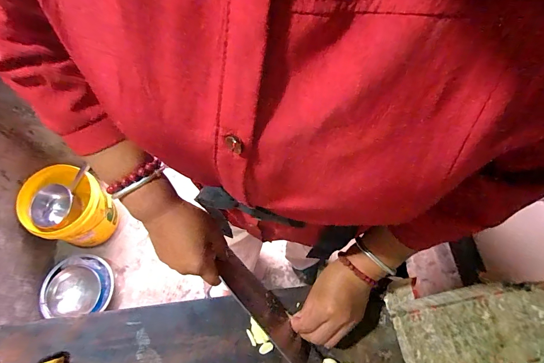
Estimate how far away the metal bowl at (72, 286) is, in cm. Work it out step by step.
Edge pixels: (40, 289), (114, 289)
True size ≈ 27.9 cm
Size in pixels = 114 − 40 = 74 px
Focal length ≈ 310 px
Depth = focal length × true size ÷ size in pixels = 310 × 27.9 ÷ 74 = 116.9 cm
